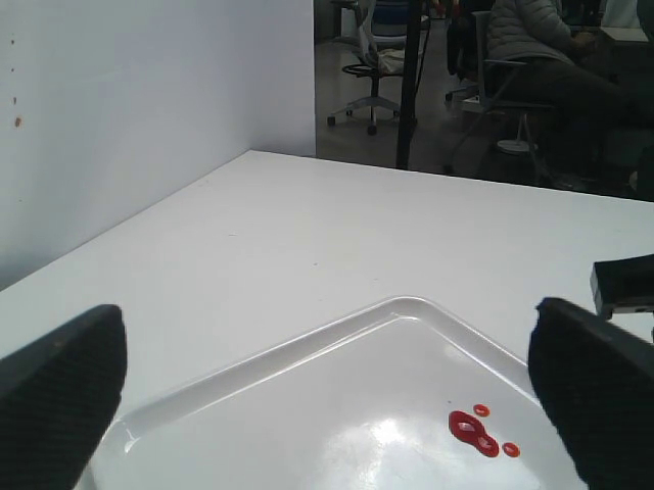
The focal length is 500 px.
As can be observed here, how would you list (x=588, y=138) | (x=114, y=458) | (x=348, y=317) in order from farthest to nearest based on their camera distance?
(x=588, y=138), (x=348, y=317), (x=114, y=458)

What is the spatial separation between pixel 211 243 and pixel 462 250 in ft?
0.82

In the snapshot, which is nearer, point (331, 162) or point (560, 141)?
point (331, 162)

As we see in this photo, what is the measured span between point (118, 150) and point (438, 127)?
133.05 inches

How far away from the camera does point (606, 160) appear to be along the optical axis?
2.72 metres

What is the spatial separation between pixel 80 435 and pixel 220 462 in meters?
0.22

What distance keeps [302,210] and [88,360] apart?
0.49m

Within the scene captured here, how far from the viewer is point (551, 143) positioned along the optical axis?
2.63 m

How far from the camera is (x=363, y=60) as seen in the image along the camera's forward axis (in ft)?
11.45

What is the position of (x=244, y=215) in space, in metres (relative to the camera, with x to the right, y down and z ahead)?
(-0.090, -0.007, 0.564)

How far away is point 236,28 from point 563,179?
2384mm

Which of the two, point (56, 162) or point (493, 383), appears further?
point (56, 162)

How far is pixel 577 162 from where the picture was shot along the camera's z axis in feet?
8.49

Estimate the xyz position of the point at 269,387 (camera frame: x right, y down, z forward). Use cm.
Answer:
(-3.6, 10.8, 32.9)

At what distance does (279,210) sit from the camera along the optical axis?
1.897 ft

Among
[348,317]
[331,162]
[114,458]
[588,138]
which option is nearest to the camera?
[114,458]

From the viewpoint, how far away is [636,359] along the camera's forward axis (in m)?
0.08

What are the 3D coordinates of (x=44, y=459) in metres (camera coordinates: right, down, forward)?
(-0.043, 0.036, 0.078)

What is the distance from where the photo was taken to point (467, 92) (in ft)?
12.66

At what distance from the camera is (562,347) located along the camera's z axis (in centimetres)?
9.5

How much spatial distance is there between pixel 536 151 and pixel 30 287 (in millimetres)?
2668

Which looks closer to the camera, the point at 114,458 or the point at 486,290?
the point at 114,458

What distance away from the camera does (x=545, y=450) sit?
288mm
